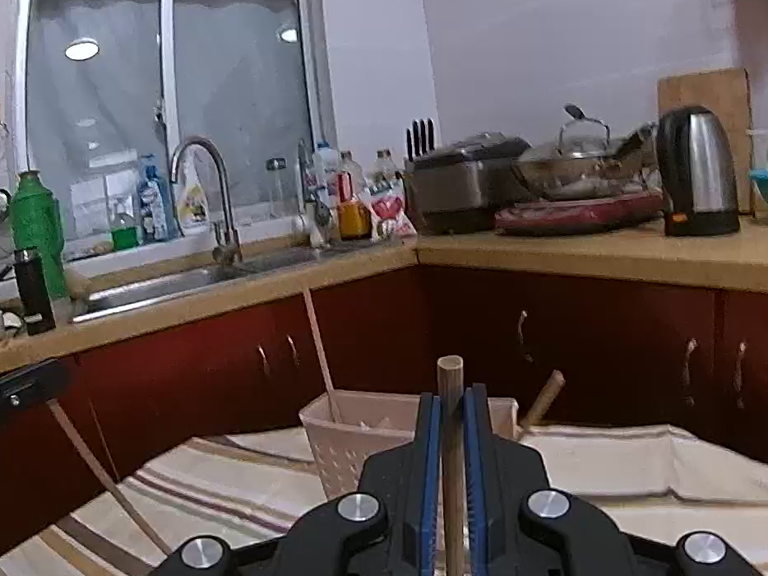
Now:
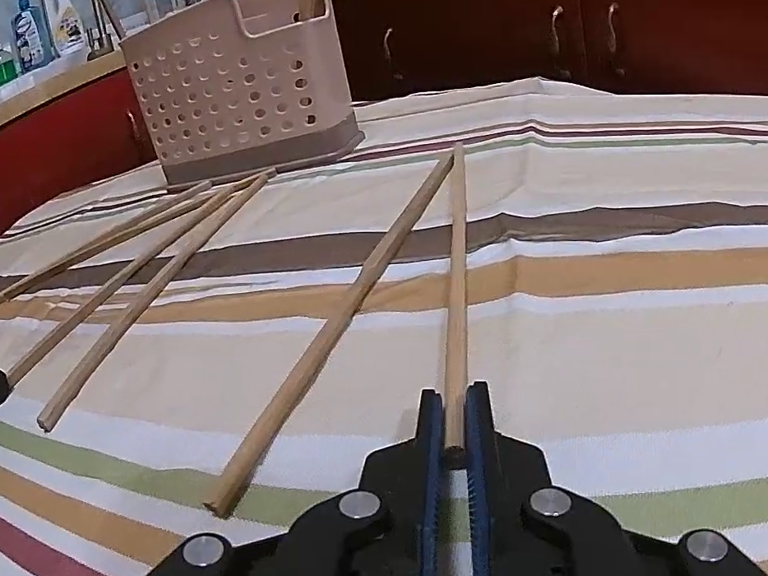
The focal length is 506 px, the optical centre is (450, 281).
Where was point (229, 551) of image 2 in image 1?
on the gripper
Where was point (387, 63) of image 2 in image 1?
[520, 345]
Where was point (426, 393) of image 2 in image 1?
out of view
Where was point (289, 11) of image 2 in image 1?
hidden
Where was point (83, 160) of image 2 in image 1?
[211, 385]
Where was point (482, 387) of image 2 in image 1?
out of view
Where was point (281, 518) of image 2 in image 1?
out of view
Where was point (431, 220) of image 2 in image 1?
out of view
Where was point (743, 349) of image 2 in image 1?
out of view
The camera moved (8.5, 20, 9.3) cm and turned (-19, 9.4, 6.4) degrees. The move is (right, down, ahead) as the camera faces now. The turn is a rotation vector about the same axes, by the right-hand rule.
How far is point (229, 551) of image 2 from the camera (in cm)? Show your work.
In image 1: it moves with the camera, so can't triangulate
Estimated depth ≈ 6.5 cm
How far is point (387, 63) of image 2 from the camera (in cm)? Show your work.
In image 1: (520, 345)
Lens distortion: too large to triangulate
Estimated depth ≈ 88.2 cm
